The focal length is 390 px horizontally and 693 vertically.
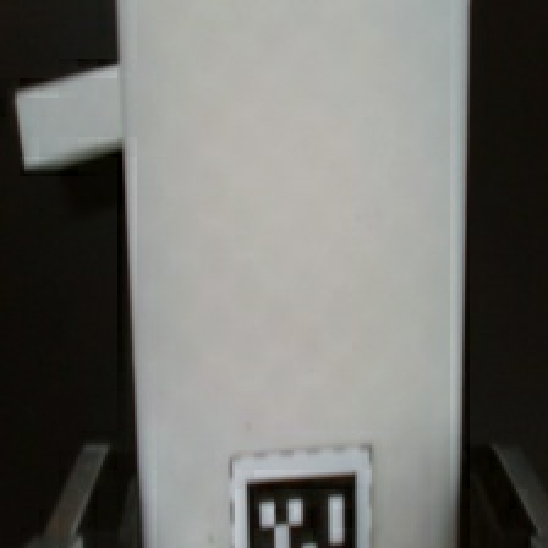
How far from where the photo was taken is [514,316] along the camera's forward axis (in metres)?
0.25

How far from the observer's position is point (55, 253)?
0.773 ft

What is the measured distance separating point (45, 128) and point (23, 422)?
11.1cm

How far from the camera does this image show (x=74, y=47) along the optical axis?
0.23 m

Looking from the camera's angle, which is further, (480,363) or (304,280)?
(480,363)

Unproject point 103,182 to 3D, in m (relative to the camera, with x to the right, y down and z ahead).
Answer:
(-0.104, -0.030, 0.233)

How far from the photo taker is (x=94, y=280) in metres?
0.24

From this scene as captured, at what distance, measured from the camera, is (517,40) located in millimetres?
237

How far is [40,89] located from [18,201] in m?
0.06

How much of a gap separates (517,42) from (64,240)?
0.28 meters

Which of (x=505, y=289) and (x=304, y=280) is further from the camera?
(x=505, y=289)

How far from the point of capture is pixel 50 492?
0.25 metres

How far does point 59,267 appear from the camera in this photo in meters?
0.24

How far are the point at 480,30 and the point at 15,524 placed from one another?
0.34 meters

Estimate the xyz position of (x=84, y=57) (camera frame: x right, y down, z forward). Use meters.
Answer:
(-0.114, -0.071, 0.229)

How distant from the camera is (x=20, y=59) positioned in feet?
0.75

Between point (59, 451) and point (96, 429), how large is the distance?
0.02 metres

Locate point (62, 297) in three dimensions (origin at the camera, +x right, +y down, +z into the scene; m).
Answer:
(-0.132, 0.009, 0.237)

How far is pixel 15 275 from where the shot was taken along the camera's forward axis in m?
0.24

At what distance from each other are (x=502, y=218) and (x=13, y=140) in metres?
0.30
